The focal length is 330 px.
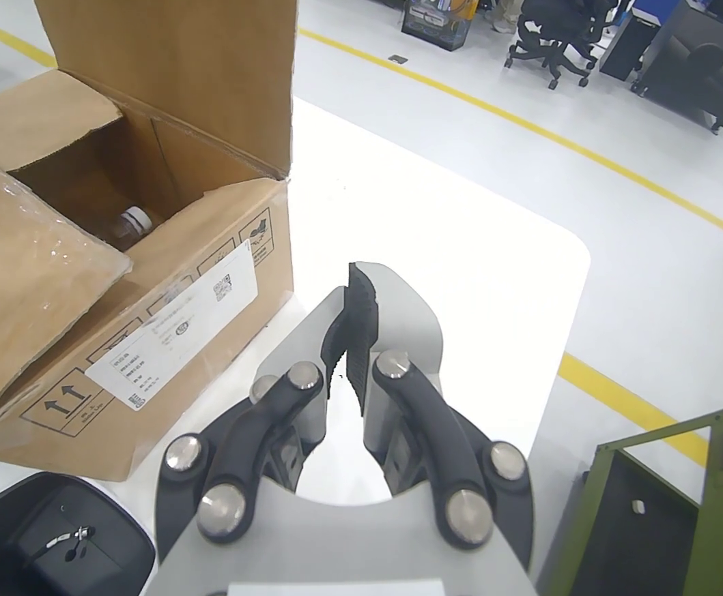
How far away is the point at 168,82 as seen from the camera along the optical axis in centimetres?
24.3

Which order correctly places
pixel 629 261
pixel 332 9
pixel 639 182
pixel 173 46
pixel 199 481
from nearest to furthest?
1. pixel 199 481
2. pixel 173 46
3. pixel 629 261
4. pixel 639 182
5. pixel 332 9

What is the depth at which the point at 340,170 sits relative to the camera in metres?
0.51

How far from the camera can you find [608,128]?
2.11 m

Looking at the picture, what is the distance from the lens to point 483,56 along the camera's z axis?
247.3cm

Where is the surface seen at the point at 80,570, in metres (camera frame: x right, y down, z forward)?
(-0.455, 0.444, 0.486)

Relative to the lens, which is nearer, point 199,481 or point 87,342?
point 199,481

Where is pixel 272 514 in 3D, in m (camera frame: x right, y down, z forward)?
(-0.017, 0.040, 0.060)

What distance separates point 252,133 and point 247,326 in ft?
0.56

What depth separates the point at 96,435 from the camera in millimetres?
210

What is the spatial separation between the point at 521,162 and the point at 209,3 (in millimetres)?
1906

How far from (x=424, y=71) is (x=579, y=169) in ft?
4.00

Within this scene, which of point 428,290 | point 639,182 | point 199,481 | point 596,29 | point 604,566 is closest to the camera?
point 199,481

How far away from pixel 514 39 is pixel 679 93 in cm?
140.2

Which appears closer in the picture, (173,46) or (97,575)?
(173,46)

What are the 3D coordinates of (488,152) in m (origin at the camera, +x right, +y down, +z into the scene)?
(0.676, -0.779, 1.753)

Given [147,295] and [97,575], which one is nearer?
[147,295]

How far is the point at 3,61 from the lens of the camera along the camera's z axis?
5.259ft

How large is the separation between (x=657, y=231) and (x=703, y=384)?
0.81m

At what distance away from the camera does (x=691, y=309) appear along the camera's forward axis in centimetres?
133.9

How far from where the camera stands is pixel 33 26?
6.121ft

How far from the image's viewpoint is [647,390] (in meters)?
1.11

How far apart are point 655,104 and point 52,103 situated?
3753 millimetres
